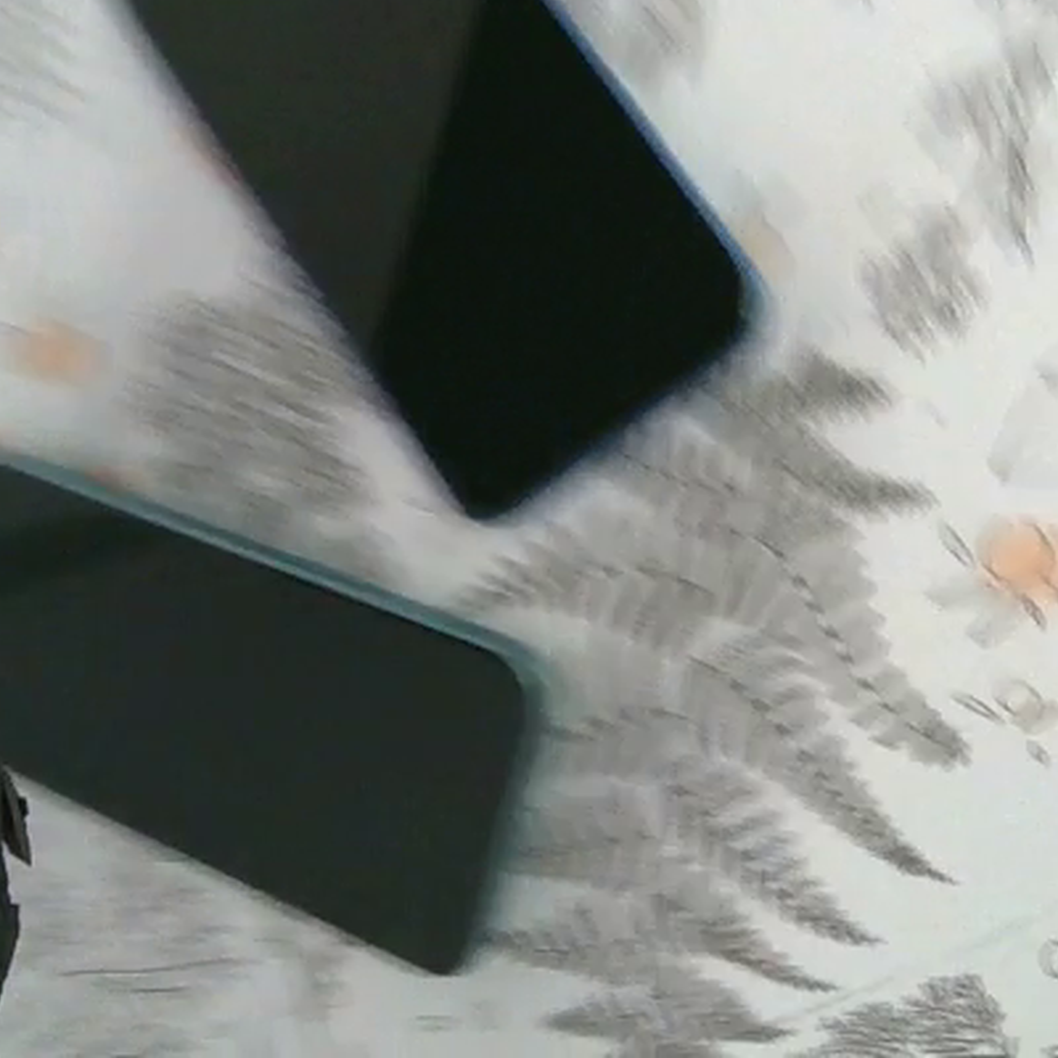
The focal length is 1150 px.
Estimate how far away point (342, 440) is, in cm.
23.2
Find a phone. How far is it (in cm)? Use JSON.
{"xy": [501, 236], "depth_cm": 21.0}
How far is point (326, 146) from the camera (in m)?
0.221
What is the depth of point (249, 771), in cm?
24.2
